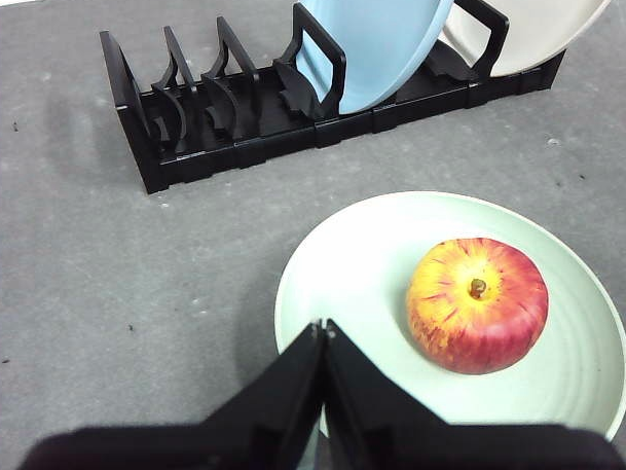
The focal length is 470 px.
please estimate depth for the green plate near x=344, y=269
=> 31.4 cm.
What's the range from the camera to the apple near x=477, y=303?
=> 24.3 cm.
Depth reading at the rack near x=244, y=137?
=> 38.8 cm.
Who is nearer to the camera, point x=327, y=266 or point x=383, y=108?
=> Point x=327, y=266.
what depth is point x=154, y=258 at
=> 33.2 cm.
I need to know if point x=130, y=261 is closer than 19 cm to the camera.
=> No.
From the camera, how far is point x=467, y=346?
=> 24.0 cm.
